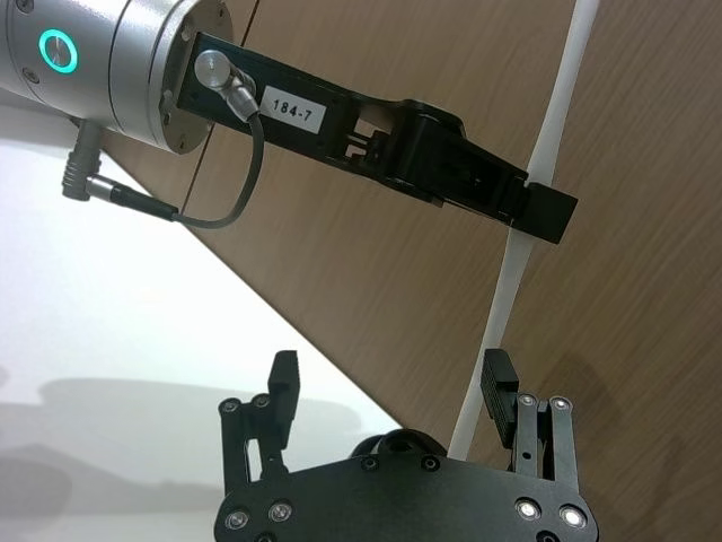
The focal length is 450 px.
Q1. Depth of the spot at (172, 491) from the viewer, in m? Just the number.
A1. 0.288

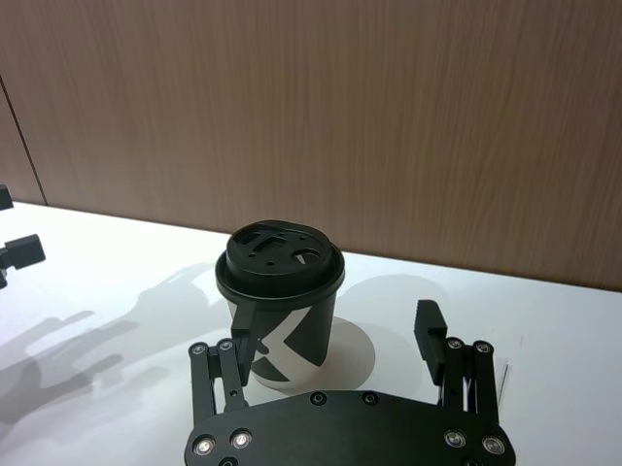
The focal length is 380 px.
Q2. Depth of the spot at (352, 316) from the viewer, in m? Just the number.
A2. 0.360

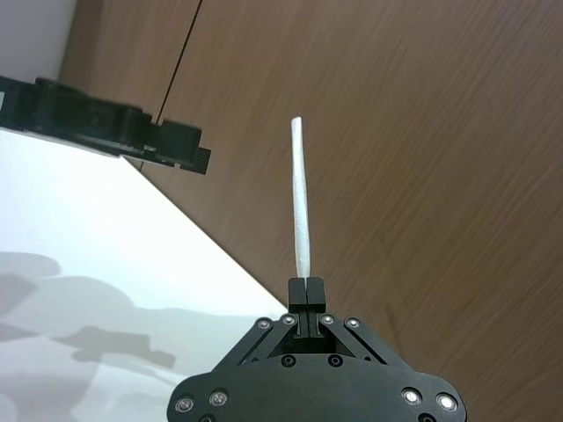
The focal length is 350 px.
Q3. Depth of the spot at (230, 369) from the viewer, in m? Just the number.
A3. 0.102

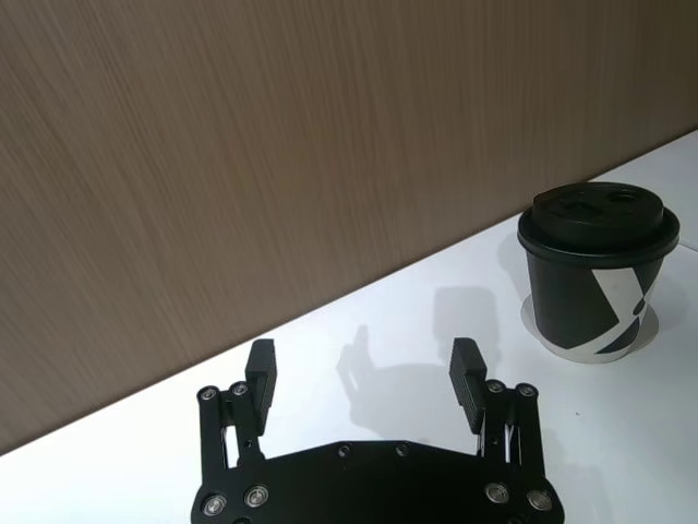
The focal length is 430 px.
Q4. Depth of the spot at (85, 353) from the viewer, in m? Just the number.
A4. 0.344

